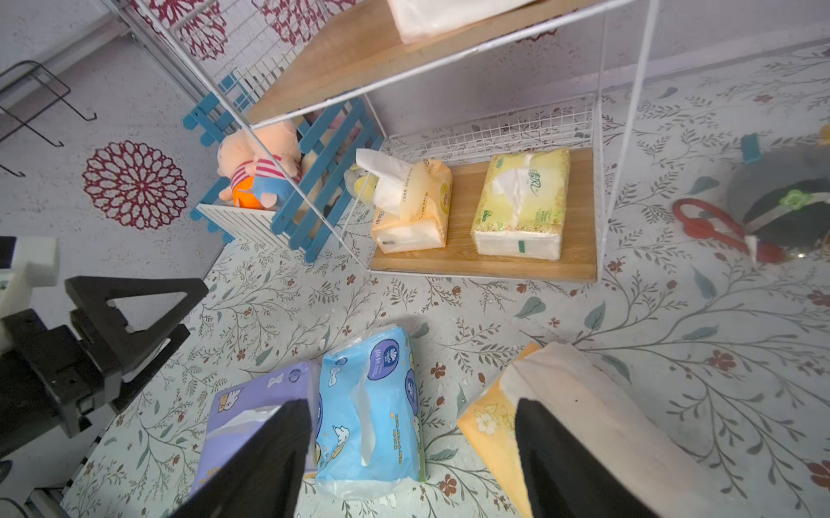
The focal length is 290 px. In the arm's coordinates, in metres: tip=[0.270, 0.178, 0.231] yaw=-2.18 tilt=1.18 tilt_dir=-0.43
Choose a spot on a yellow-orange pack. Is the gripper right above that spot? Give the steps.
Yellow-orange pack: at (490, 430)
Spot straight below the gripper: (501, 466)
Error right in the picture: about -0.005 m
Error up in the picture: about 0.022 m
Picture right, in the arm's axes = (cos(yaw), sin(yaw)) = (cos(-2.18), sin(-2.18)) = (-0.572, -0.820)
Picture up, in the arm's axes = (-sin(yaw), cos(yaw)) = (0.820, -0.572)
Move = error right * picture right + error up * picture up = -0.005 * (-0.572, -0.820) + 0.022 * (0.820, -0.572) = (0.021, -0.008) m
Target = tip + move = (0.270, 0.178) + (0.021, -0.008) = (0.291, 0.170) m
Distance to move = sqrt(0.021^2 + (-0.008)^2) = 0.022 m
Lined up (within 0.02 m)? 0.022 >= 0.02, so no
